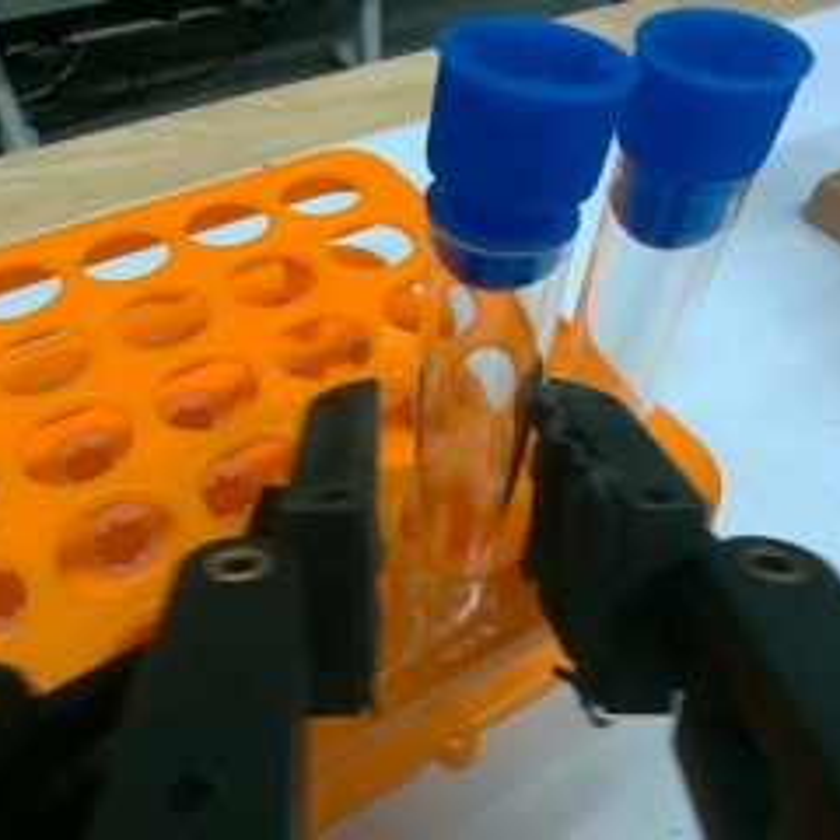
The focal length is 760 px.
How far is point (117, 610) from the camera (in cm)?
10.3
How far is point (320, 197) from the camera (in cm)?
17.8
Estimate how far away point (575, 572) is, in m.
0.078
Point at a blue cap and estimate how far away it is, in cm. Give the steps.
Pixel: (526, 194)
Endpoints: (431, 125), (597, 180)
Span in pixels = sqrt((597 - 431)**2 + (180 - 125)**2) = 175 px
Actual span ~ 1.4 cm
Distance = focal length * actual span / span in pixels = 760 * 1.4 / 175 = 6.1 cm
